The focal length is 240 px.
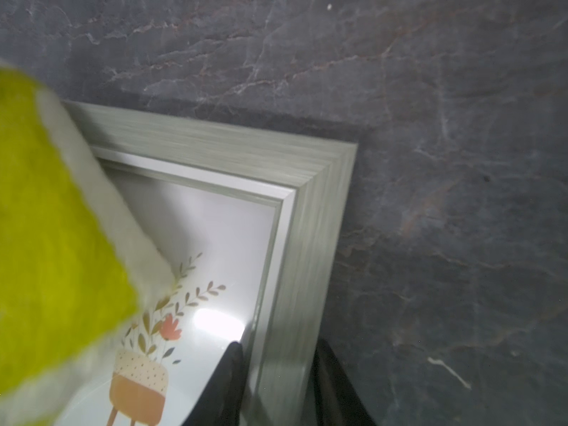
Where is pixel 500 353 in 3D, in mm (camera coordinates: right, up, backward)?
(74, -45, -83)

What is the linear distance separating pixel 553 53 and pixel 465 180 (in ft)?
0.16

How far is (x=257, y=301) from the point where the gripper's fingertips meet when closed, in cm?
2.0

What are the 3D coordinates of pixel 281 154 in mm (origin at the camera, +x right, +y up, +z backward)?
(-1, 21, -93)

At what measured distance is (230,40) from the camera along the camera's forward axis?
4.50 inches

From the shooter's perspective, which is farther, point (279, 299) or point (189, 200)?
point (189, 200)

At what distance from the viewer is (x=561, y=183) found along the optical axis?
3.18 inches

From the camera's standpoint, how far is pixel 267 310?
3.48 inches

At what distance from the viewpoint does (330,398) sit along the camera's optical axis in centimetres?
6.7

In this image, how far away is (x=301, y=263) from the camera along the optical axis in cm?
8.9

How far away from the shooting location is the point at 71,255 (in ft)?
0.26

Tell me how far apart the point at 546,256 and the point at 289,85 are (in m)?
0.11

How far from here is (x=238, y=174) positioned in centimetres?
9.6

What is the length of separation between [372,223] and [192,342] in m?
0.09

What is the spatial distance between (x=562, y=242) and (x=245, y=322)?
0.376ft

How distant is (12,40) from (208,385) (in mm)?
239

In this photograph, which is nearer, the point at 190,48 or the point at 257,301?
the point at 257,301

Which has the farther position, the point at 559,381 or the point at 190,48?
the point at 190,48

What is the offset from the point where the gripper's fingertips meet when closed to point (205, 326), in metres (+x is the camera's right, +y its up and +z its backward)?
(-0.033, 0.005, -0.007)

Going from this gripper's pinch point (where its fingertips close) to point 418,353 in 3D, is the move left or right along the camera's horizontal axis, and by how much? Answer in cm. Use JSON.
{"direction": "right", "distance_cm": 5.0}

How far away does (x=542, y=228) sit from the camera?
8.1 centimetres

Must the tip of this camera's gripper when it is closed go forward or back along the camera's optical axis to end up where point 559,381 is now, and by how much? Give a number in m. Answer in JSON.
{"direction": "back", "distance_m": 0.017}

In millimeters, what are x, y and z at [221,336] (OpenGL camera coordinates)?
(-27, -49, -101)

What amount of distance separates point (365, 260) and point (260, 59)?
0.10 metres

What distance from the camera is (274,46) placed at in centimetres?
10.8
